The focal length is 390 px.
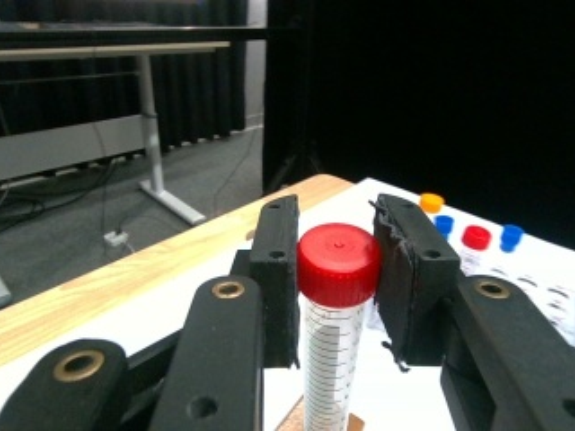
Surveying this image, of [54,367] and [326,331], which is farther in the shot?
[326,331]

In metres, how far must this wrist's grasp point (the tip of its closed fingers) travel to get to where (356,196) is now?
0.515

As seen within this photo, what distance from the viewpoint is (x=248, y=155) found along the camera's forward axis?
2.439 metres

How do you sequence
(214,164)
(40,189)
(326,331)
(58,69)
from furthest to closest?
(214,164) → (40,189) → (58,69) → (326,331)

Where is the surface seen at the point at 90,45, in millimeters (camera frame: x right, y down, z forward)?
(-509, -440, 1022)

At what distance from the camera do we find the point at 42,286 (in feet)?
4.333

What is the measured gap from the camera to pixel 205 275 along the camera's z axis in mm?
428

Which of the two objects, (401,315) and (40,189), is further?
(40,189)

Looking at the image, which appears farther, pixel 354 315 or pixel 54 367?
pixel 354 315

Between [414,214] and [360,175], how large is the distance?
1.296 meters

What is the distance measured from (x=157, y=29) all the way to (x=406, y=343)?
4.062ft

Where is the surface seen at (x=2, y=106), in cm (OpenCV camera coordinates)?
(-116.8, -44.7, 163.1)

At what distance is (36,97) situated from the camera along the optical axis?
171.1cm

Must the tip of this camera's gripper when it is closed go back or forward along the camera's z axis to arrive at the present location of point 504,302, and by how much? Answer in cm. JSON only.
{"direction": "back", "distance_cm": 4.9}

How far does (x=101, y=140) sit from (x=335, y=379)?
1.749 metres

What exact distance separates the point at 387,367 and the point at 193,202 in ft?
5.402

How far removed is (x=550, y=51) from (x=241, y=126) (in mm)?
2149

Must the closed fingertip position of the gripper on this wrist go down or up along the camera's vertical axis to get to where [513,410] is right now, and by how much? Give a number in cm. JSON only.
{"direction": "down", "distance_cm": 1.7}

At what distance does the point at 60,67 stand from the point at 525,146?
1.821 m

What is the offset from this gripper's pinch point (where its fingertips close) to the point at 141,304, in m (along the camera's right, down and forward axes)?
(-0.156, 0.079, 0.272)

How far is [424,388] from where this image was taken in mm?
315

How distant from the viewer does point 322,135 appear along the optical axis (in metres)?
1.486

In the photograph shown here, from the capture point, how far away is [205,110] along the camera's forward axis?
2467mm

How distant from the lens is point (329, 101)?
1.404m

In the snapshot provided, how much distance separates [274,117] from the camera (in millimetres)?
1525

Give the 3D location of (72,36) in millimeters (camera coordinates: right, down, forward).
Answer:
(-537, -448, 989)

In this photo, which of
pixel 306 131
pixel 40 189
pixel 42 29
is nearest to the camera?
pixel 42 29
